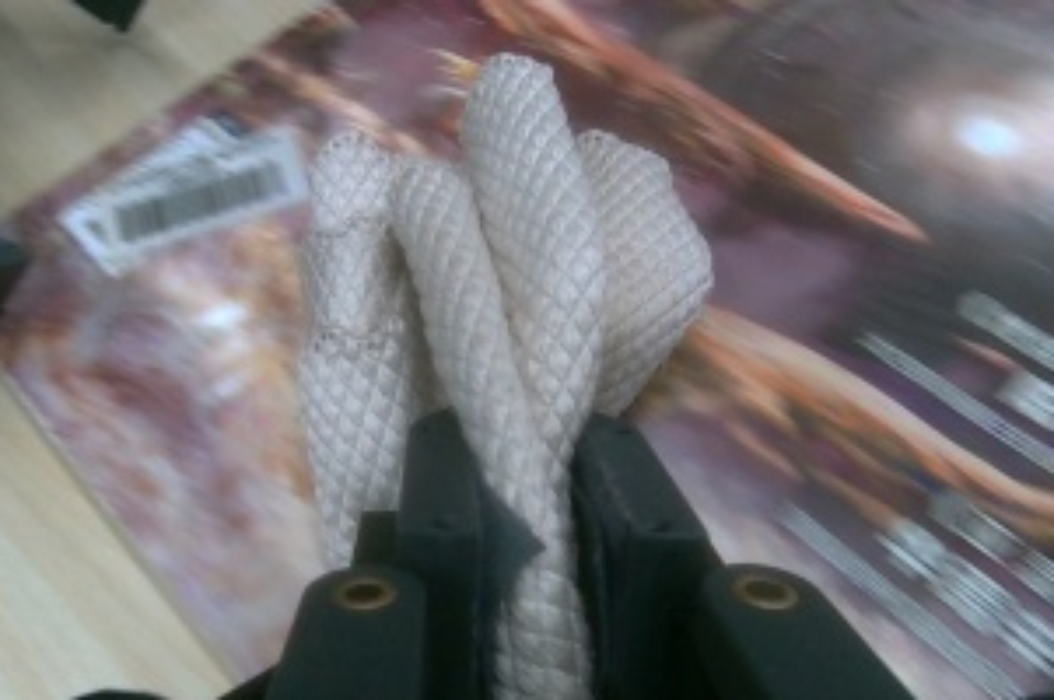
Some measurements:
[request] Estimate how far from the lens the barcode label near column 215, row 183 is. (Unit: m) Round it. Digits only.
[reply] 0.14
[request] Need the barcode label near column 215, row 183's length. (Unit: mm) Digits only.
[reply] 45
